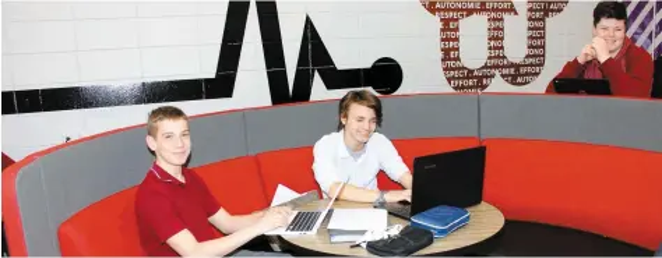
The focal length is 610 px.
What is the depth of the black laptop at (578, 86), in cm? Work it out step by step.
Edge pixels: (553, 85), (610, 87)
Real size ≈ 33.0 cm
Apparent size = sqrt((610 - 553)^2 + (87 - 85)^2) = 57 px
Distance = focal length * real size / apparent size = 610 * 33.0 / 57 = 353.2 cm
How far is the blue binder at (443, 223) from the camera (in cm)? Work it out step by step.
Edge pixels: (419, 227), (466, 209)
Real size ≈ 19.1 cm
Apparent size = sqrt((466 - 419)^2 + (227 - 209)^2) = 50 px
Distance = focal length * real size / apparent size = 610 * 19.1 / 50 = 233.0 cm
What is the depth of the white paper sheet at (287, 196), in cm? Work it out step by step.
Edge pixels: (277, 185), (300, 194)
Real size ≈ 13.5 cm
Apparent size = sqrt((300 - 277)^2 + (194 - 185)^2) = 25 px
Distance = focal length * real size / apparent size = 610 * 13.5 / 25 = 329.4 cm
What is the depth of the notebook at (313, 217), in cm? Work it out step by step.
Edge pixels: (264, 234), (346, 183)
Real size ≈ 37.4 cm
Apparent size = sqrt((346 - 264)^2 + (234 - 183)^2) = 97 px
Distance = focal length * real size / apparent size = 610 * 37.4 / 97 = 235.2 cm
